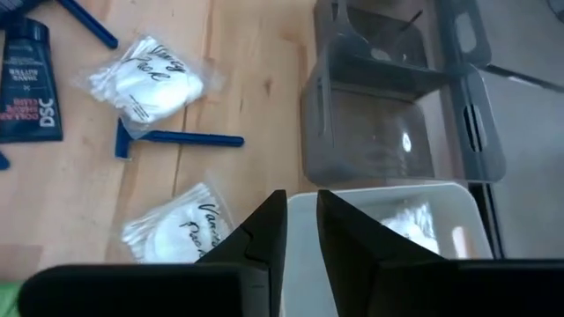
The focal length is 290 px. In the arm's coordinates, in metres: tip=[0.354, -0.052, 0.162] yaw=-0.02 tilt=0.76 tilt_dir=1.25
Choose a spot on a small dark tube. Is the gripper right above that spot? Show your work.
Small dark tube: pixel (30, 114)
Where the gripper would land: (242, 240)
Gap right in the picture ≈ -0.183 m
Gap up in the picture ≈ 0.094 m
Picture right, in the arm's axes = (cos(yaw), sin(yaw)) = (cos(-0.02), sin(-0.02)) = (1.000, -0.020)
Picture up, in the arm's axes = (-sin(yaw), cos(yaw)) = (0.020, 1.000)
Move = gap right × picture right + gap up × picture up = -0.183 × (1.000, -0.020) + 0.094 × (0.020, 1.000) = (-0.181, 0.098) m
Target = tip + move = (0.354, -0.052) + (-0.181, 0.098) = (0.173, 0.046) m
Length of the move = √((-0.181)² + 0.098²) = 0.206 m
Lined up (within 0.02 m)? 0.206 ≥ 0.02, so no
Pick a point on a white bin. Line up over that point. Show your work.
White bin: pixel (306, 289)
Where the gripper would land: (242, 240)
Gap right in the picture ≈ 0.063 m
Gap up in the picture ≈ -0.043 m
Picture right, in the arm's axes = (cos(yaw), sin(yaw)) = (cos(-0.02), sin(-0.02)) = (1.000, -0.020)
Picture up, in the arm's axes = (-sin(yaw), cos(yaw)) = (0.020, 1.000)
Move = gap right × picture right + gap up × picture up = 0.063 × (1.000, -0.020) + (-0.043) × (0.020, 1.000) = (0.062, -0.044) m
Target = tip + move = (0.354, -0.052) + (0.062, -0.044) = (0.416, -0.096) m
Length of the move = √(0.062² + (-0.044)²) = 0.076 m
Lined up to begin with (within 0.02 m)? 0.076 ≥ 0.02, so no
